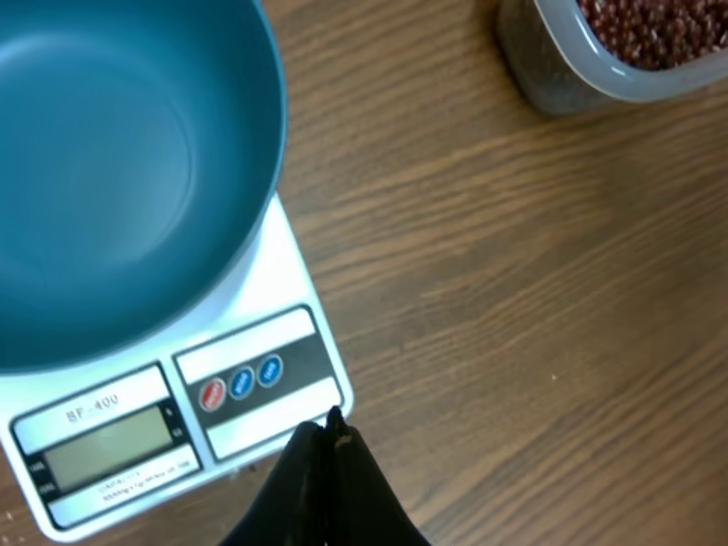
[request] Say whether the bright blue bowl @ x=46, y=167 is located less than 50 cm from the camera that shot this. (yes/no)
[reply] Yes.
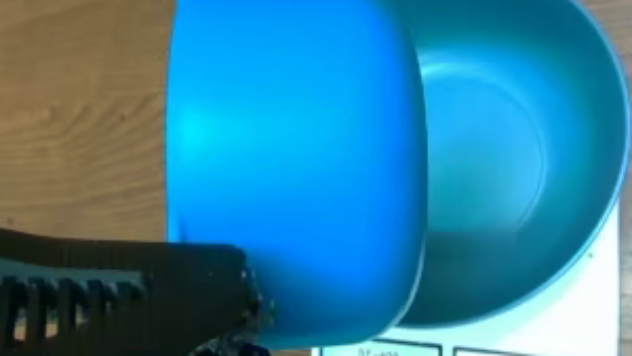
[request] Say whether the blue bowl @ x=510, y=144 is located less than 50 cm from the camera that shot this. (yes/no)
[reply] Yes.
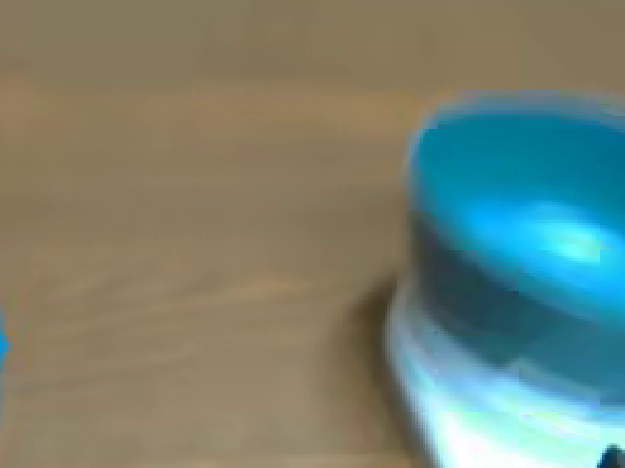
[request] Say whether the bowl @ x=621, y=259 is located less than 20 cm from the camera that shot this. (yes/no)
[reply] No.
